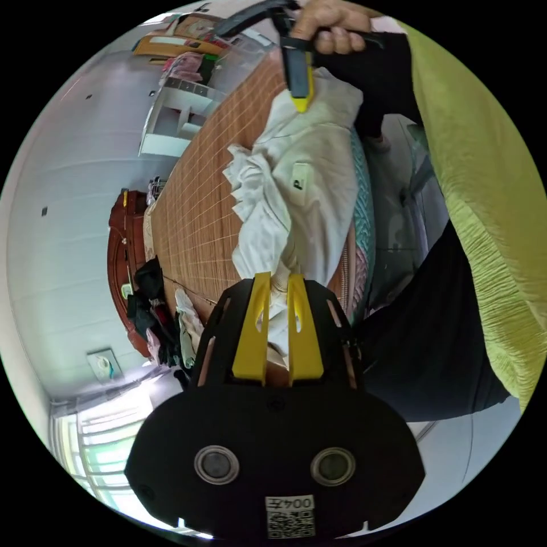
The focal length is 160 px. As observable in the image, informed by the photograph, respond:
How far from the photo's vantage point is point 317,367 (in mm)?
63

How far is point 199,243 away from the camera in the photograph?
58.9cm

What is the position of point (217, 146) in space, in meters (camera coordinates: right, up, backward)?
(-0.186, 0.432, -0.402)

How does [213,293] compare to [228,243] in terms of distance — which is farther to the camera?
[213,293]

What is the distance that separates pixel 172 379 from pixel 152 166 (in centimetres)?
321.4

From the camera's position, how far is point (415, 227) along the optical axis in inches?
21.29

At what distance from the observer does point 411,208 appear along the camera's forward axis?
0.53 m

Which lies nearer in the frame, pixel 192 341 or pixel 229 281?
pixel 229 281

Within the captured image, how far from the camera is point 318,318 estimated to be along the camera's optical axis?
3.33 inches

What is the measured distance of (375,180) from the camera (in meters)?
0.61

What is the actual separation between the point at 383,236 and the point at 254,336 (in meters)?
0.82

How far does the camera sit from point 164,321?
1277mm

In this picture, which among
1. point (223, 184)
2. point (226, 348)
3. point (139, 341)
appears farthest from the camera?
point (139, 341)

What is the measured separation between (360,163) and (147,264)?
6.464ft

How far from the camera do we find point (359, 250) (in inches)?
8.86

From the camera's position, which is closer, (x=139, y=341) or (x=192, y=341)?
(x=192, y=341)

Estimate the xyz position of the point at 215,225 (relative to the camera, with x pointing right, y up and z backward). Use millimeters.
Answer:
(-189, 172, -478)

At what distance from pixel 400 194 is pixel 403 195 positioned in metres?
0.01

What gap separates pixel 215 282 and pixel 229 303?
49.2 cm

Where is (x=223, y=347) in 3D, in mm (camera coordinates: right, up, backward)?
(-24, -32, -69)

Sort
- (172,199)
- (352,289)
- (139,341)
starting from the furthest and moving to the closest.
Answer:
(139,341)
(172,199)
(352,289)

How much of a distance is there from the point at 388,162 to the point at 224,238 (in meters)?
0.83

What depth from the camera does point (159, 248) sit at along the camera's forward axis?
4.247 feet
